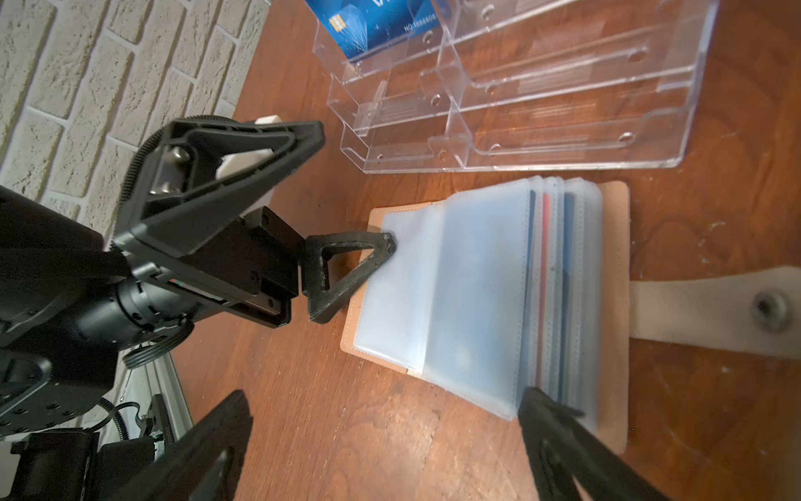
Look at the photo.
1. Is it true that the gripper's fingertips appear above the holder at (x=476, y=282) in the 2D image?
no
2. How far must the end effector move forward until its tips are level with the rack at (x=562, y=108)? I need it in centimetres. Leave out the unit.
10
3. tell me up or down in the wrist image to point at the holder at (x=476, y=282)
up
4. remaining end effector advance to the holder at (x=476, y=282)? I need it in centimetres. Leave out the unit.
5
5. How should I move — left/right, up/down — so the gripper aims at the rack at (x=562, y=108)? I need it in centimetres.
right by 9, up by 8
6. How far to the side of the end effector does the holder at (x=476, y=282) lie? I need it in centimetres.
right by 4
